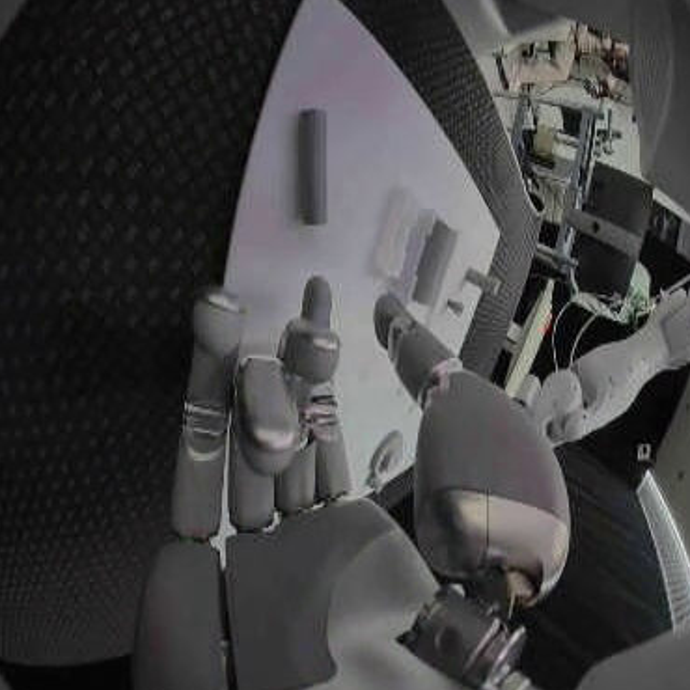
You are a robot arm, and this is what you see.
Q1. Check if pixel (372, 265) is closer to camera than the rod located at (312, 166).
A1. no

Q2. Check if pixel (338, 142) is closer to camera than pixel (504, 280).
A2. yes

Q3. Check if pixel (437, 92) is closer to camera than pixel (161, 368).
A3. no

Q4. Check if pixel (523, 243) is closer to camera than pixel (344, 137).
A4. no

